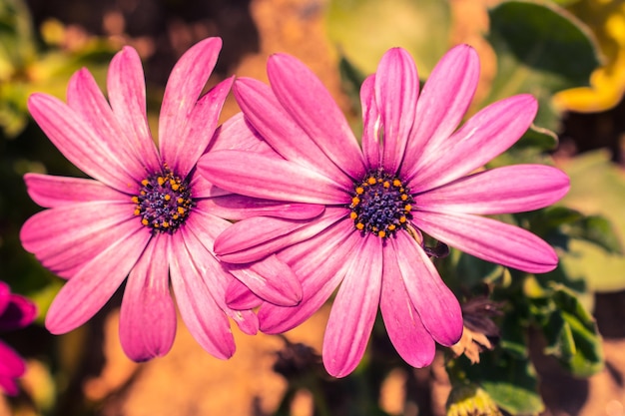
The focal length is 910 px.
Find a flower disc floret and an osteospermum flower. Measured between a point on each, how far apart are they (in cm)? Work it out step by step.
Flower disc floret: pixel (380, 205), depth: about 15.9 cm
Osteospermum flower: pixel (380, 198), depth: about 16.0 cm
Gap across the image: about 0.1 cm
Depth gap = 16.0 - 15.9 = 0.1 cm
Distance = sqrt(gap across the image^2 + depth gap^2) = sqrt(0.1^2 + 0.1^2) = 0.1 cm
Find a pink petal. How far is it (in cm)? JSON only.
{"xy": [498, 191], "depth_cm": 14.9}
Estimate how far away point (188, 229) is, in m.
0.162
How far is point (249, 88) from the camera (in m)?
0.149
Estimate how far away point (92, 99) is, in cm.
16.1
